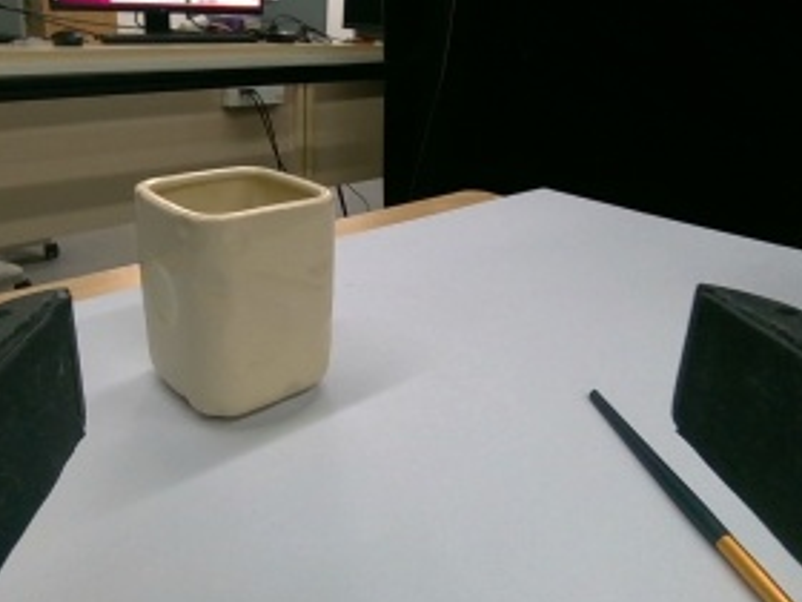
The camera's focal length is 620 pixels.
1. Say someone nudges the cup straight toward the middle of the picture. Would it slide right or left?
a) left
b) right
b
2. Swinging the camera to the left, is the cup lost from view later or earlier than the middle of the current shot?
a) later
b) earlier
a
